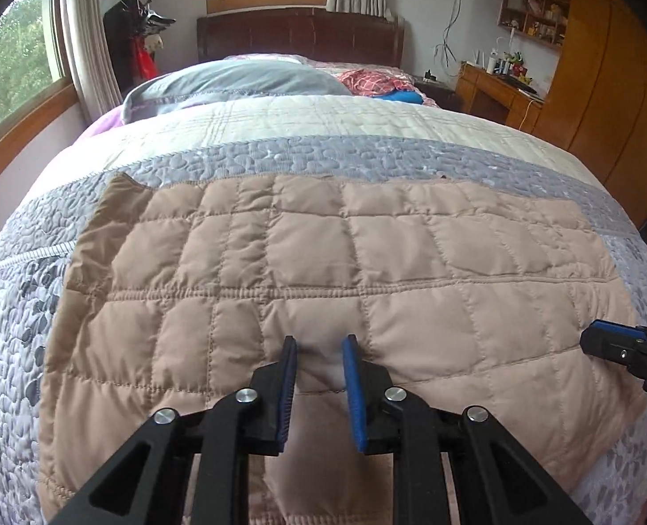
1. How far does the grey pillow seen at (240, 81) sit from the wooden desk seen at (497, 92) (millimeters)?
About 2139mm.
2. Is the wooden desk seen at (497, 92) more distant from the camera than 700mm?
Yes
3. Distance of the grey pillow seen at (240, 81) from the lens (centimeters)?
About 58.5cm from the camera.
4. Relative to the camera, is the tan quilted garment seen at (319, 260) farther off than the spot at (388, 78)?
No
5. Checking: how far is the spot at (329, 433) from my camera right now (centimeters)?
It's about 9.7cm away.
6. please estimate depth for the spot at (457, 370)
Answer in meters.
I'd say 0.110m.
